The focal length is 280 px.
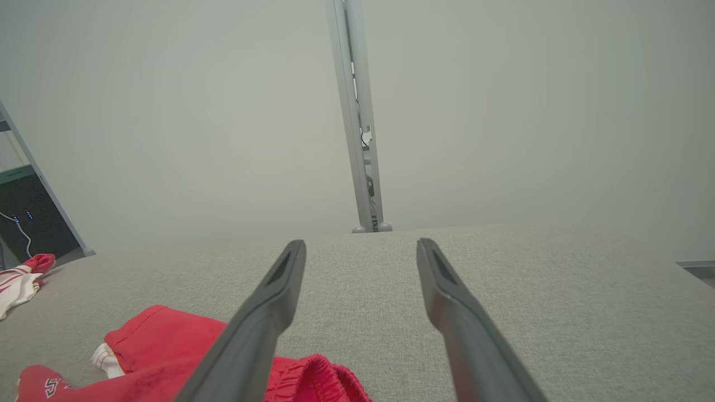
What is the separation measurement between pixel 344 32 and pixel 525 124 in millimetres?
443

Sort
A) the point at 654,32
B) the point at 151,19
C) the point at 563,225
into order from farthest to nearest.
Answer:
the point at 151,19 → the point at 654,32 → the point at 563,225

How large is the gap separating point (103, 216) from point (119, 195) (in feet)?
0.378

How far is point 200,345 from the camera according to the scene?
0.754ft

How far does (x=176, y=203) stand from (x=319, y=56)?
57.1cm

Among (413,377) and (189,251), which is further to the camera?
(189,251)

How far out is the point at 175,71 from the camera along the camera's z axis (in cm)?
63.4

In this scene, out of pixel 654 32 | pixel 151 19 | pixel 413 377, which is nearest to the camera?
pixel 413 377

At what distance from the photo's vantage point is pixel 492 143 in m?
0.628

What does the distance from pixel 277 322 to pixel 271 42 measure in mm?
684

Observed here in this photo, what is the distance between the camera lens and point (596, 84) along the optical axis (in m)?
0.547

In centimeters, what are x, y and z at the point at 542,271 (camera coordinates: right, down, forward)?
(21.0, 5.4, 30.9)

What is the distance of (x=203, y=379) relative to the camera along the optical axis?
56mm

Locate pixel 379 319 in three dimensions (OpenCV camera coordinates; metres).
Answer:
(0.021, 0.093, 0.266)

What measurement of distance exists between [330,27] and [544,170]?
57.5 cm

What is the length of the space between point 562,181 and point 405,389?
0.667m

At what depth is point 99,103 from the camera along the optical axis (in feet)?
2.239

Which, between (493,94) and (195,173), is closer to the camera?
(493,94)

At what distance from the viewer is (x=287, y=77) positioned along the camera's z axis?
0.617m

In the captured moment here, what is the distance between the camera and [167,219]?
2.665 feet

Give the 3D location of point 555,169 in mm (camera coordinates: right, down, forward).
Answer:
(463, -127, 632)

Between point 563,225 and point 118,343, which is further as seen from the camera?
point 563,225

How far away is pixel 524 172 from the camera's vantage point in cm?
64.6
